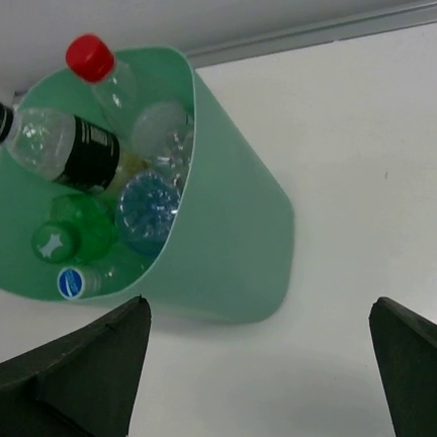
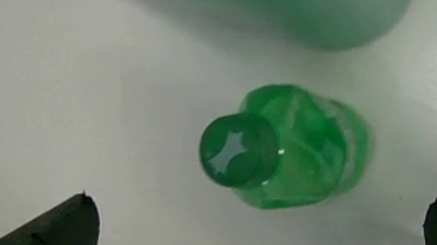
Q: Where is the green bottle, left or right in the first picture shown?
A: left
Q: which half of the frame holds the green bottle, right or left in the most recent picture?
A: right
